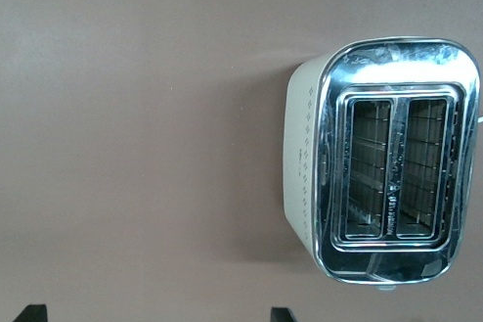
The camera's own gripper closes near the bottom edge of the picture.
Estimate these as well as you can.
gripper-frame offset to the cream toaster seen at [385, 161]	21.6 cm to the right / 5.1 cm up / 22.7 cm forward
